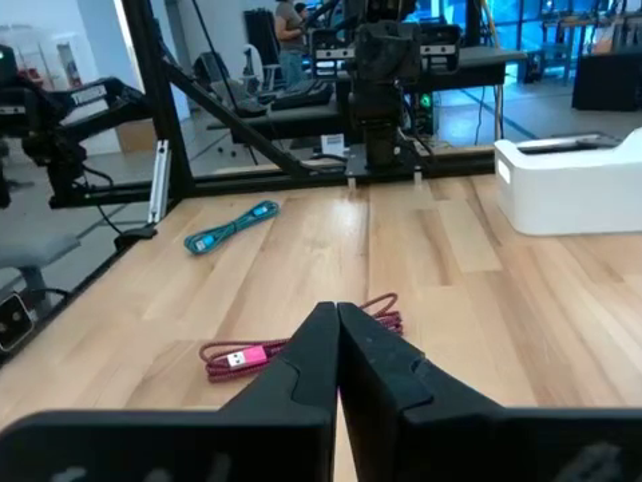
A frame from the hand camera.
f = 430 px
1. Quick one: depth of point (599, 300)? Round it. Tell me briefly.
Around 15 in.
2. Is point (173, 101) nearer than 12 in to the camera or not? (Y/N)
N
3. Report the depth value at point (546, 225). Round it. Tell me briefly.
Looks like 19 in.
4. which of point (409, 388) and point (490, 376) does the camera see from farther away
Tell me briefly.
Farther: point (490, 376)
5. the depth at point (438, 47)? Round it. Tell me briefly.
About 21 in from the camera.
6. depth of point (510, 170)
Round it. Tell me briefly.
Somewhere near 20 in.
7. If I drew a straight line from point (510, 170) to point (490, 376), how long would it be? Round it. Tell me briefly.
Roughly 11 in.
